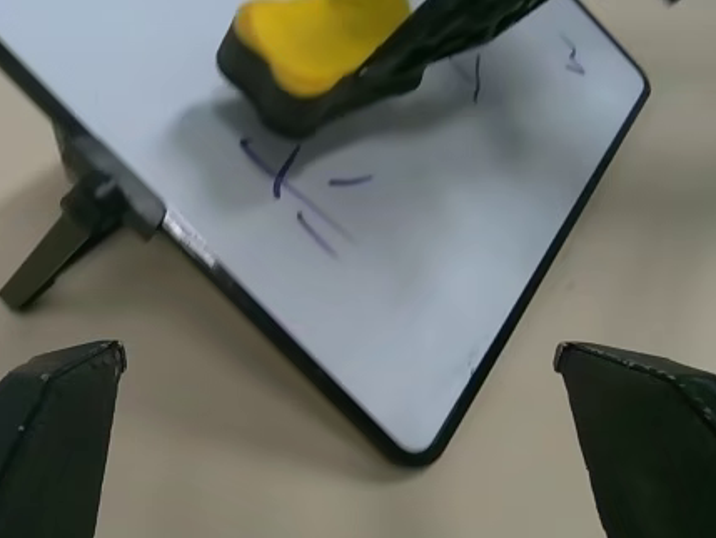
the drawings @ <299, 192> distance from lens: 0.206 metres
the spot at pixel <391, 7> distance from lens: 0.205 metres
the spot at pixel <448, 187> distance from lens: 0.242 metres
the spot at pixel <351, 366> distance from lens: 0.193 metres
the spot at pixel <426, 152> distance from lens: 0.243 metres
